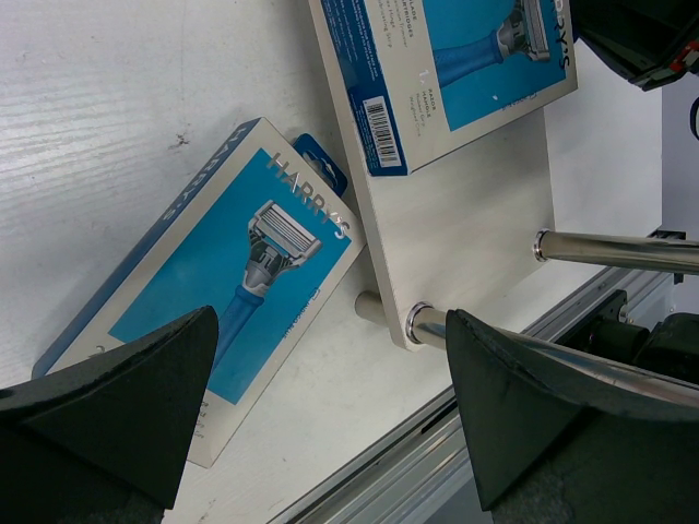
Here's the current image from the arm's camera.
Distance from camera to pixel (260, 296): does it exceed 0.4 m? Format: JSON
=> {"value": false}
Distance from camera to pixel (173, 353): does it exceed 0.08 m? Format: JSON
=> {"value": true}
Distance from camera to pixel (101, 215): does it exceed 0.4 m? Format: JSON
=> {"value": false}
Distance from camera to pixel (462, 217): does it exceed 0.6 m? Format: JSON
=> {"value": false}
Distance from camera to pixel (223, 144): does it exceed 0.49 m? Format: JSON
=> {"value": false}
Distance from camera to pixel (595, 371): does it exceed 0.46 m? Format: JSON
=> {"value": false}
